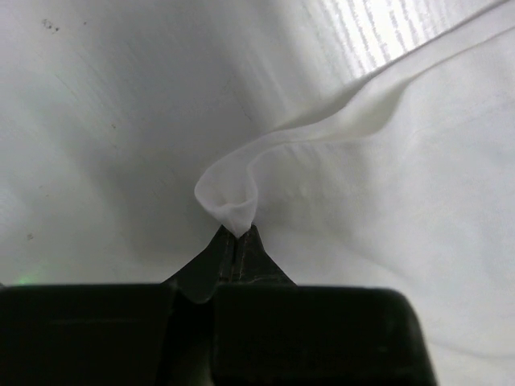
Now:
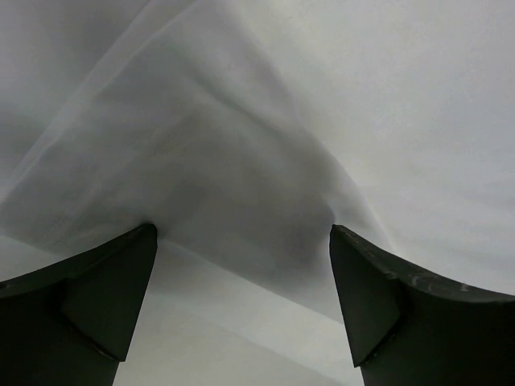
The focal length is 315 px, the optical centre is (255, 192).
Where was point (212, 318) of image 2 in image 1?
hidden
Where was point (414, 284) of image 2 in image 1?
on the gripper
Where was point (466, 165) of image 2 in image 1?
out of view
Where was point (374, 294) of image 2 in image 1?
on the gripper
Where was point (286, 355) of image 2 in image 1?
hidden
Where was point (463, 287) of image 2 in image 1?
on the gripper
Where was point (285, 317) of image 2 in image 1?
hidden
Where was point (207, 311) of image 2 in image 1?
hidden
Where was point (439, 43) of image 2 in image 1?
out of view
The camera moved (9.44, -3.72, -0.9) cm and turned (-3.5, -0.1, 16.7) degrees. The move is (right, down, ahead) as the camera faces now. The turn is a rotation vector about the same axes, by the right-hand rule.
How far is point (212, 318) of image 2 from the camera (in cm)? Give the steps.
Match in image 1: hidden, so can't triangulate
Estimated depth ≈ 18.5 cm
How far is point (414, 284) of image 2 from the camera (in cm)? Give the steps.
Match in image 1: it moves with the camera, so can't triangulate
Estimated depth ≈ 7.7 cm
